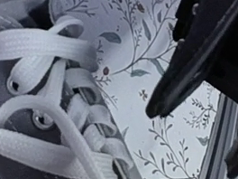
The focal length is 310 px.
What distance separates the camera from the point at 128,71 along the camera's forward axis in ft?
0.839

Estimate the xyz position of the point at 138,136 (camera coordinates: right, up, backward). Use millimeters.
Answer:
(15, -36, -238)

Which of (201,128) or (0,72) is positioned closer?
(0,72)

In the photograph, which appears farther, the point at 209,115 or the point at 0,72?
the point at 209,115

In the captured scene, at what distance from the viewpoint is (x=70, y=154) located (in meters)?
0.092

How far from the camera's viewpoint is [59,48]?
0.357 ft

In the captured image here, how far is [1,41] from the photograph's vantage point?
0.331 ft

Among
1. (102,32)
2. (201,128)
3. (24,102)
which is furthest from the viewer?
(201,128)

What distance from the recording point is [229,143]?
36.5 cm

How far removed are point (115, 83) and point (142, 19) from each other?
0.095 m

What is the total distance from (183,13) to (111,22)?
0.103 metres

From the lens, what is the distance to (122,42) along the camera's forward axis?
0.262 metres

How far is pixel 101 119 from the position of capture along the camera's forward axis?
10.8cm

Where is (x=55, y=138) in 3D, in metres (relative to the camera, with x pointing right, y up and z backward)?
(-0.022, -0.017, -0.104)

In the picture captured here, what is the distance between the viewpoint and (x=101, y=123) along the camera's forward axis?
10.7 centimetres

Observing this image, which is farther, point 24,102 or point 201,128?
point 201,128

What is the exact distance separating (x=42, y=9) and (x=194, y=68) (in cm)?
7.2

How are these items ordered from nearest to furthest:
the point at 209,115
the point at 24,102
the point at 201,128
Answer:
1. the point at 24,102
2. the point at 201,128
3. the point at 209,115

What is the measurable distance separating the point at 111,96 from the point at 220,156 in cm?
17.7

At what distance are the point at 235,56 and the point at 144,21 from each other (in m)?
0.164

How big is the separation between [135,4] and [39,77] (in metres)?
0.216

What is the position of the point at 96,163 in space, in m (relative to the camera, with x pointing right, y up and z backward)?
(-0.006, -0.021, -0.086)

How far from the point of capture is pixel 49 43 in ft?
0.349
